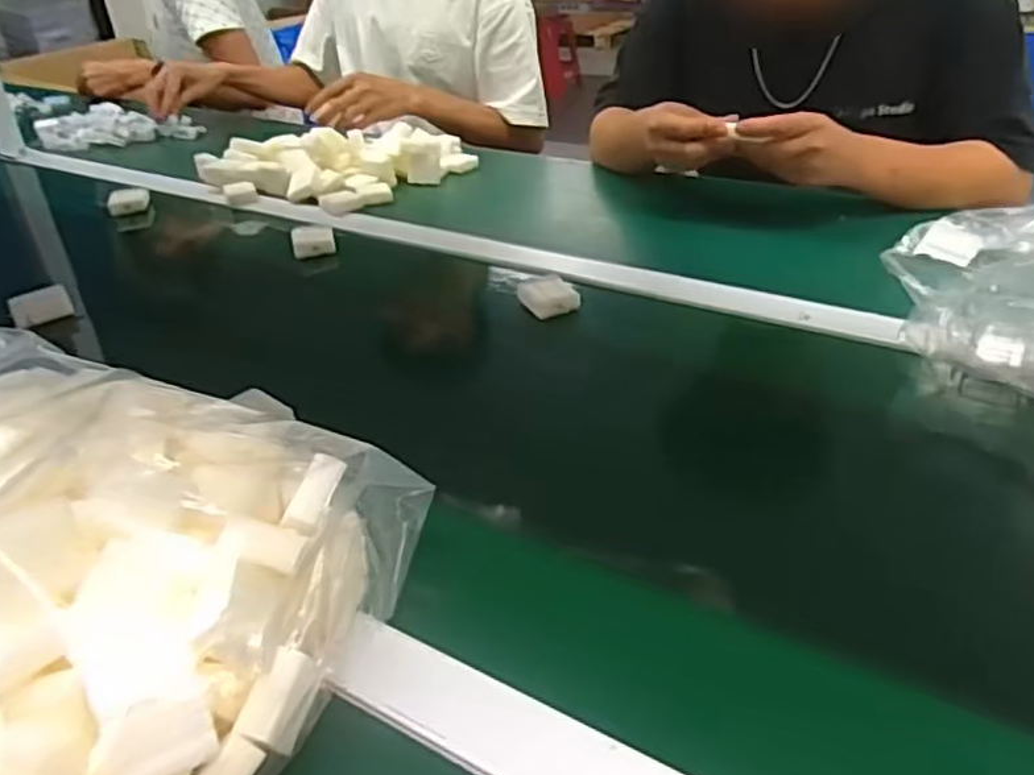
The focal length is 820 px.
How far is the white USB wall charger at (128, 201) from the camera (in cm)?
100.0
